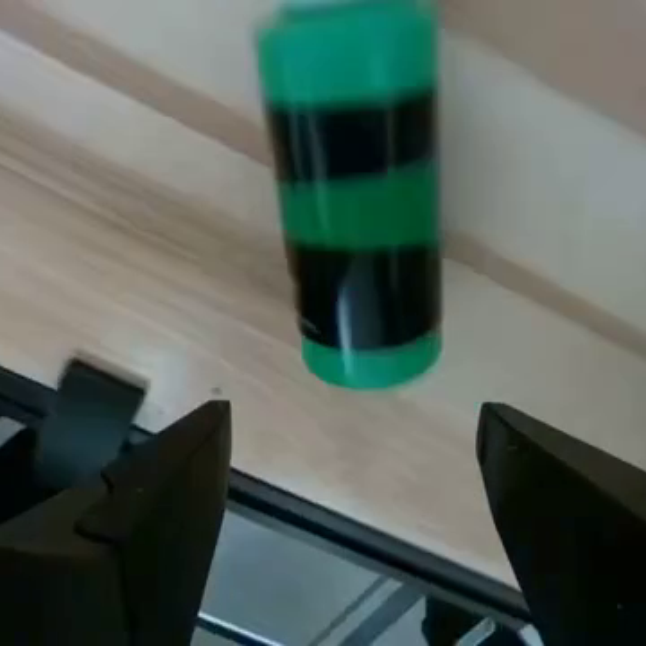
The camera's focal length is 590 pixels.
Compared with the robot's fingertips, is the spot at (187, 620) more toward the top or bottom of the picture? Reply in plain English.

The spot at (187, 620) is closer to the bottom edge than the robot's fingertips.

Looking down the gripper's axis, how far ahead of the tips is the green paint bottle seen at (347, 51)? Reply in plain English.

The green paint bottle is 12 mm ahead.

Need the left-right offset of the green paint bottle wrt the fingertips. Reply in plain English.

Best guess: 3 mm left.

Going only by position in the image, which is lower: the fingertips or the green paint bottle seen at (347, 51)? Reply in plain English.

The fingertips are lower in the image.

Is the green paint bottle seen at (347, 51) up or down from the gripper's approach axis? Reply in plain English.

Shift up.

